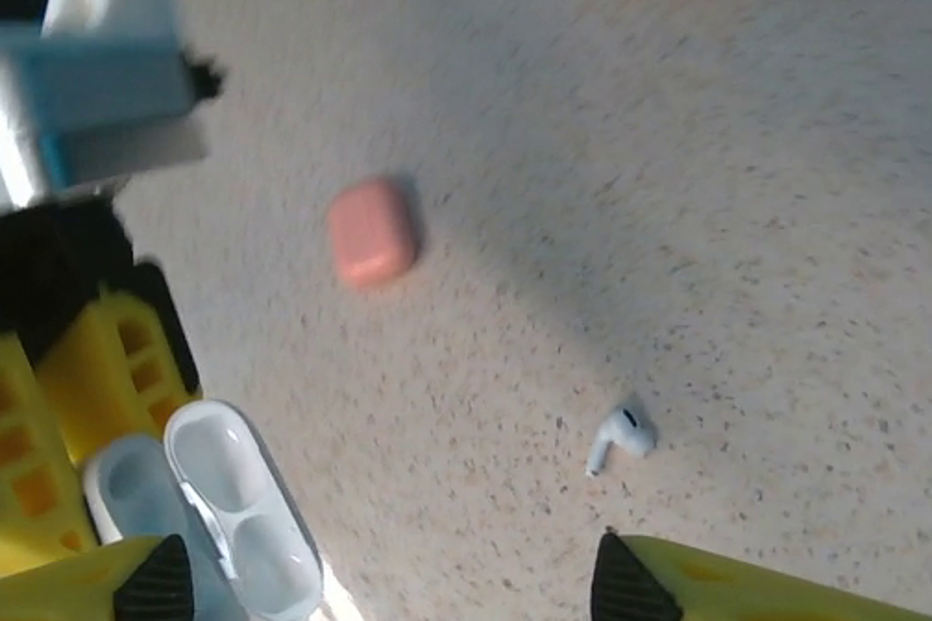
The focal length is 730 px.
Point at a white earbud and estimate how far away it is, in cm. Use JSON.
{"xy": [622, 429], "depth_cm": 30.2}
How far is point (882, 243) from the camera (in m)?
0.291
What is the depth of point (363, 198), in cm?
39.2
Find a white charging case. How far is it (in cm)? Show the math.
Location: (206, 488)
Opposite edges: (150, 436), (250, 616)
Apparent size = √((250 - 150)² + (616 - 436)²) = 206 px
Real size ≈ 5.1 cm
Depth = focal length × real size / apparent size = 730 × 5.1 / 206 = 18.1 cm
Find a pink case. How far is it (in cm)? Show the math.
Location: (370, 231)
Opposite edges: (359, 183), (381, 282)
Apparent size = √((381 - 359)² + (282 - 183)²) = 101 px
Real size ≈ 5.7 cm
Depth = focal length × real size / apparent size = 730 × 5.7 / 101 = 41.2 cm
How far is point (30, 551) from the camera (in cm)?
15.4
